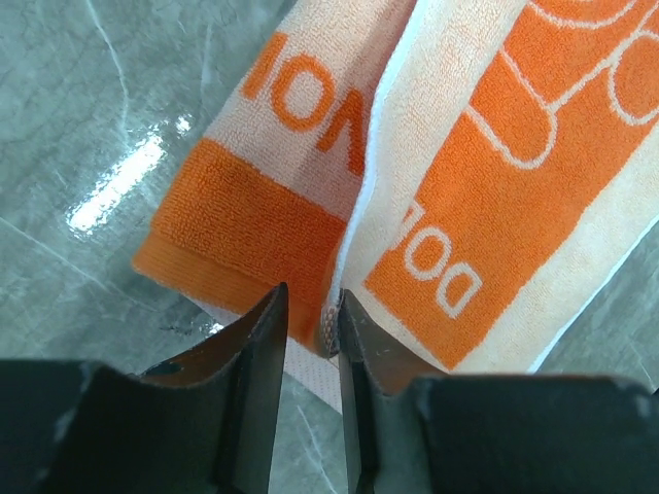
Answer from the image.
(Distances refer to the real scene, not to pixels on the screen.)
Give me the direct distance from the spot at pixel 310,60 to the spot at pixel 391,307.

Roughly 11.6 cm.

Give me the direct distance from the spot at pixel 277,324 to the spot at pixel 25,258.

Roughly 10.5 cm.

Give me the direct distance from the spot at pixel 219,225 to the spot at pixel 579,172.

Roughly 18.5 cm.

